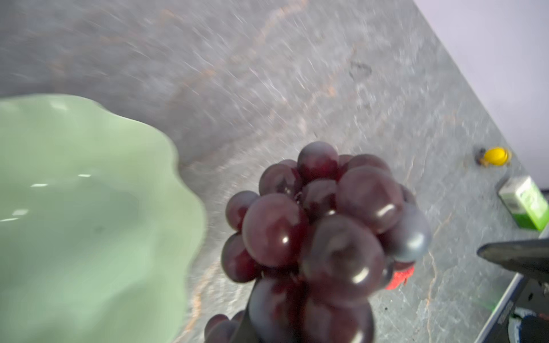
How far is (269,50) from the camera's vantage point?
0.295m

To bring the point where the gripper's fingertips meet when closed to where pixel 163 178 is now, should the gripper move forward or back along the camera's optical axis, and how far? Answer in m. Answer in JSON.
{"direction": "forward", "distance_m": 0.099}

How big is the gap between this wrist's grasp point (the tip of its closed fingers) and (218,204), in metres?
0.153

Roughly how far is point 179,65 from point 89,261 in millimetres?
228

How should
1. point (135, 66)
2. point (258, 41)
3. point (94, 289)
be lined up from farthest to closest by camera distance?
point (258, 41), point (135, 66), point (94, 289)

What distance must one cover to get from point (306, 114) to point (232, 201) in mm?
222

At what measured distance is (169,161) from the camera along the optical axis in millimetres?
183

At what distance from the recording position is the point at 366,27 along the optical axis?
357 millimetres

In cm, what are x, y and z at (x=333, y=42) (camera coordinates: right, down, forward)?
(9.9, -20.2, 32.9)

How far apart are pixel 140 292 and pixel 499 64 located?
2.479ft

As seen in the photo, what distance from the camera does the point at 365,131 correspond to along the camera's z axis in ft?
1.007

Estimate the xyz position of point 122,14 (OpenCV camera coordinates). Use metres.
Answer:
(-0.201, -0.190, 0.252)

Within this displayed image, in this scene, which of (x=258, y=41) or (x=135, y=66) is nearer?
(x=135, y=66)

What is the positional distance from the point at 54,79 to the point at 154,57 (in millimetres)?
105

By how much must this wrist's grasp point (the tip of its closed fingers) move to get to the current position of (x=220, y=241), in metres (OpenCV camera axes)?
(-0.064, 0.027, 0.129)

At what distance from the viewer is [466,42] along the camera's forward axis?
16.74 inches

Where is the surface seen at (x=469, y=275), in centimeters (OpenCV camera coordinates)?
(29.8, 15.4, 29.7)

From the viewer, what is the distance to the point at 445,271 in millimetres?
289

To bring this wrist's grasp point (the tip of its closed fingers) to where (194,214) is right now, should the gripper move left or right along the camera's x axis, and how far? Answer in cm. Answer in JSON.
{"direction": "left", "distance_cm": 7.3}

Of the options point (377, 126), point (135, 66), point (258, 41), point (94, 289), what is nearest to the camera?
point (94, 289)

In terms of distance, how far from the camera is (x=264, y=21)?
11.94 inches

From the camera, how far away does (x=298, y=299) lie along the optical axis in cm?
6.3

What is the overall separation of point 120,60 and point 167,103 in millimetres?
75

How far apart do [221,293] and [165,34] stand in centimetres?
31.5

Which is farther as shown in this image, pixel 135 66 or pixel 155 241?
pixel 135 66

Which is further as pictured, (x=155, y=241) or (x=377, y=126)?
(x=377, y=126)

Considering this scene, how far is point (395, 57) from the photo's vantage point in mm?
360
